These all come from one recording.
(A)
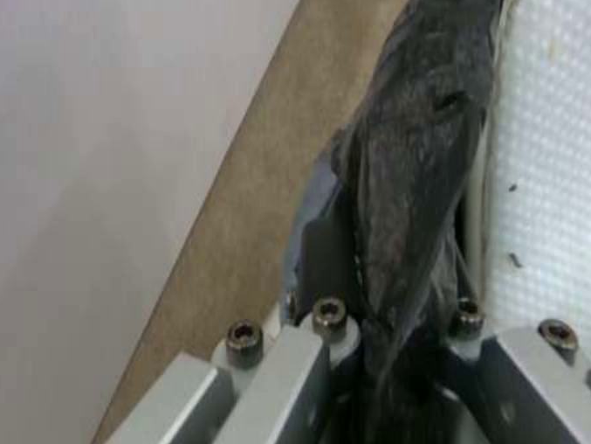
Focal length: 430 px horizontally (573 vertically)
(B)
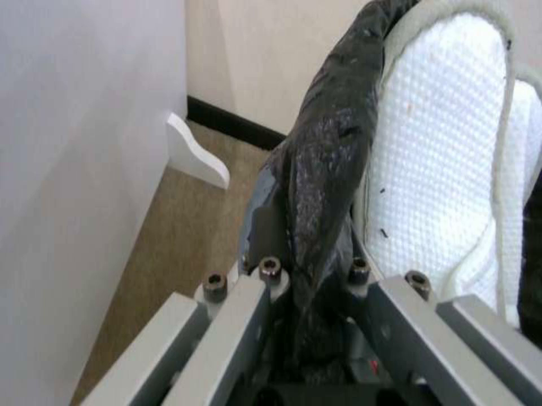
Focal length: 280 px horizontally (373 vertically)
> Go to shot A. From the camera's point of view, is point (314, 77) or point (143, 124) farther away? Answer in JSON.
{"value": "point (314, 77)"}
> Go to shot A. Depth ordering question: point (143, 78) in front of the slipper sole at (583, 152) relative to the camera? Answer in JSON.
{"value": false}
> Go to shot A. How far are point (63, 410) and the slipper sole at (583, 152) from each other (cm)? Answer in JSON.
{"value_cm": 44.7}
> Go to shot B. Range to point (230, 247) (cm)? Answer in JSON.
{"value_cm": 55.2}
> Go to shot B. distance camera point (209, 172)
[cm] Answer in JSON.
{"value_cm": 57.6}
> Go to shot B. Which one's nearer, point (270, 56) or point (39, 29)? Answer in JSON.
{"value": "point (39, 29)"}
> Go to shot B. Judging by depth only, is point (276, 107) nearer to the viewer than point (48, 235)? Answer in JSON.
{"value": false}
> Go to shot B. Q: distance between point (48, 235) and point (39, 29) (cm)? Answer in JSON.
{"value_cm": 13.2}
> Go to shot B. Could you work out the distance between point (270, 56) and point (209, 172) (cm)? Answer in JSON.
{"value_cm": 21.0}
